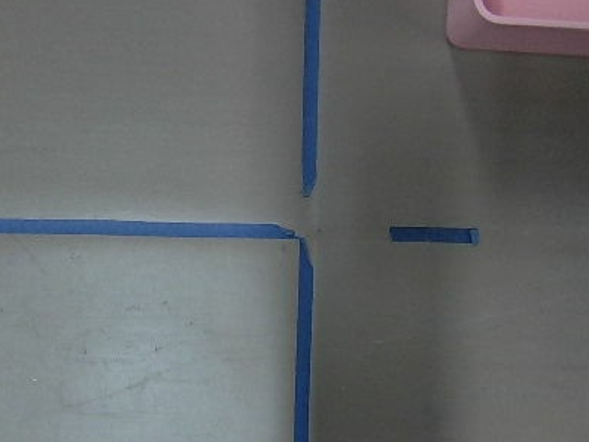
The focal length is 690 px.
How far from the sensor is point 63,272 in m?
0.471

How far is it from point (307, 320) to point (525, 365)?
15.3 centimetres

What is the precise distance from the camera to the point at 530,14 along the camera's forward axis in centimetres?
46.4

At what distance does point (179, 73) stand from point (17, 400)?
0.827 ft

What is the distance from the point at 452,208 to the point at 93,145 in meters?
0.247

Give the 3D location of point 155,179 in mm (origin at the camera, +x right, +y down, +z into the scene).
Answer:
(-94, -28, 469)

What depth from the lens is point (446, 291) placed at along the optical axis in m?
0.474

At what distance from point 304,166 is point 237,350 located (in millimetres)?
134

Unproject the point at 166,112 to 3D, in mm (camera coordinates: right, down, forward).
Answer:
(-86, -73, 468)

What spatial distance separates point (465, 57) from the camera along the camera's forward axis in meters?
0.468

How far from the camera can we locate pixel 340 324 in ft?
1.555

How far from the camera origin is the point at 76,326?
0.472 meters

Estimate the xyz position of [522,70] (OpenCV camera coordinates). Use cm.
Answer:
(15.2, -10.0, 46.9)

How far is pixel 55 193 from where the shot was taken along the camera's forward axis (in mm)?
469

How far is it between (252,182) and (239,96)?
0.192 ft

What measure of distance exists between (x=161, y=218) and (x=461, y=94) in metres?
0.219

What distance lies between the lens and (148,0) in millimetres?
465

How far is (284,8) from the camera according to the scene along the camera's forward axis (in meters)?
0.466
